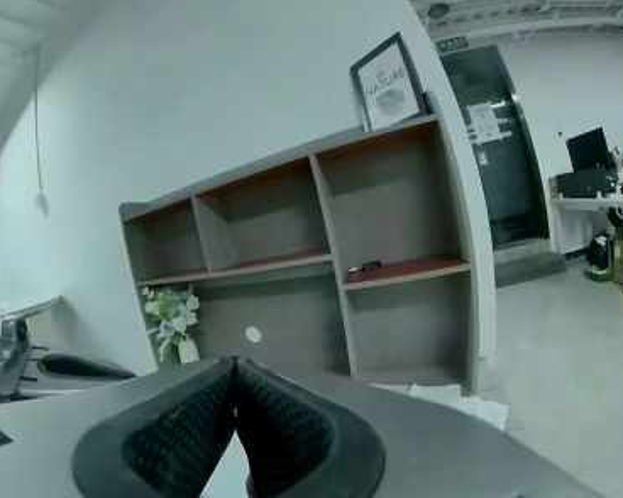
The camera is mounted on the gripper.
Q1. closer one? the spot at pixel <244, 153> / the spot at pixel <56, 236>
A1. The spot at pixel <244, 153>

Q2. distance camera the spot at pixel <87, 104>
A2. Roughly 0.772 metres

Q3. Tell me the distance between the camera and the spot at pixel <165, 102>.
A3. Roughly 0.685 metres

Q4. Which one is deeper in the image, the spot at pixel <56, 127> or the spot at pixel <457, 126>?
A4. The spot at pixel <56, 127>

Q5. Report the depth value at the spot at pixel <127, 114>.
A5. Roughly 0.727 metres

